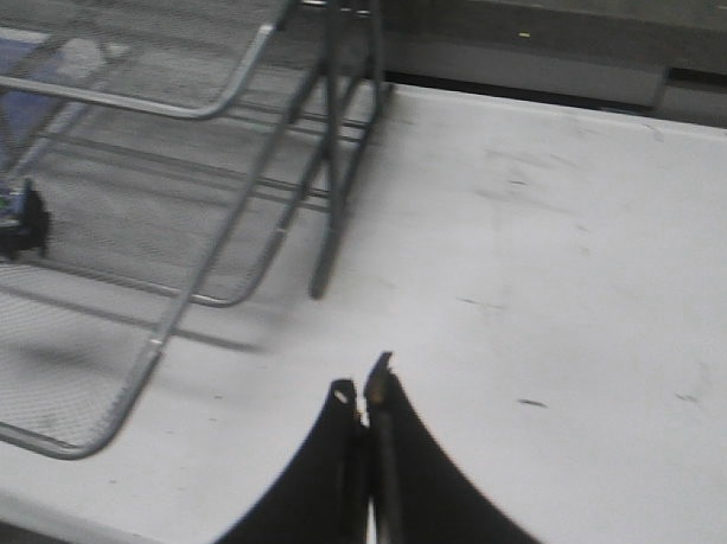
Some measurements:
Give me the depth of pixel (705,114). [millimetres] Format: JSON
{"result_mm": 561}
Could you tell me how far apart pixel (435,428) and pixel (705,114) really are, in millimetres? Format: JSON
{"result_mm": 428}
What is the distance between pixel (515,43) and pixel (575,333), measured point to point, in millimetres? Format: JSON
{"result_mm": 291}
Depth ordering question: pixel (575,333) in front of pixel (515,43) relative to the camera? Format: JSON
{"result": true}
What's the length of the vector from pixel (542,120) to pixel (478,307), in millimetres? Format: JSON
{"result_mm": 249}
Is pixel (435,428) more in the foreground than pixel (460,288)? Format: JSON
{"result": true}
depth of pixel (478,307)
[millimetres] Format: JSON
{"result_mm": 411}
